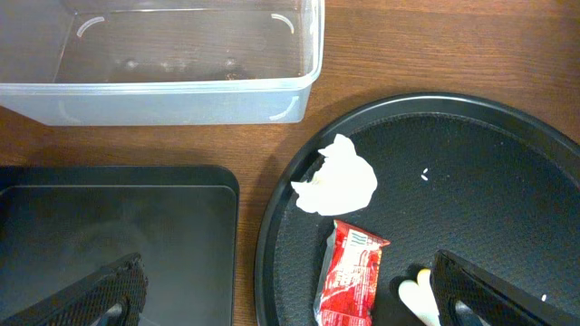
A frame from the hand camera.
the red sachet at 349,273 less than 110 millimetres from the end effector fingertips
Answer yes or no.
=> No.
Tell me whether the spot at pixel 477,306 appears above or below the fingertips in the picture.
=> Below.
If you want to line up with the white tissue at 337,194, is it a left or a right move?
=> Right.
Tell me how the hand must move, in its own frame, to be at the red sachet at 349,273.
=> 53 millimetres to the right / 130 millimetres down / 122 millimetres forward.
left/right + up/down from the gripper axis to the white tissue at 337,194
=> 41 millimetres to the right / 66 millimetres down.
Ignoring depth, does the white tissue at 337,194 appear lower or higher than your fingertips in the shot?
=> Higher.
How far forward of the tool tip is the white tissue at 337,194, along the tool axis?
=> 151 millimetres.
